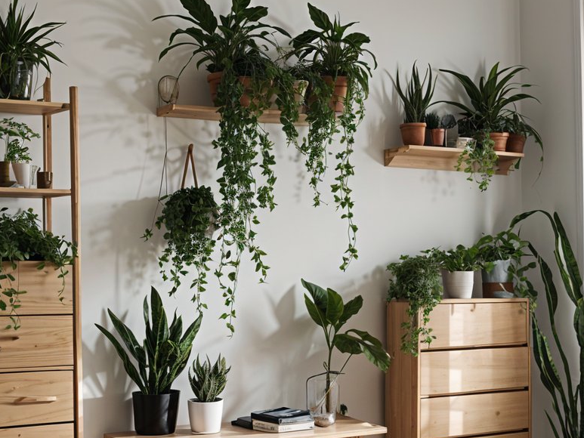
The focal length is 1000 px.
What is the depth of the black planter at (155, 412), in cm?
402.3
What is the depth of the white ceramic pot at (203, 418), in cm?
410.9
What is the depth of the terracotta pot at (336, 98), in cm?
444.9
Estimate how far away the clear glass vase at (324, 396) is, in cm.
442.2
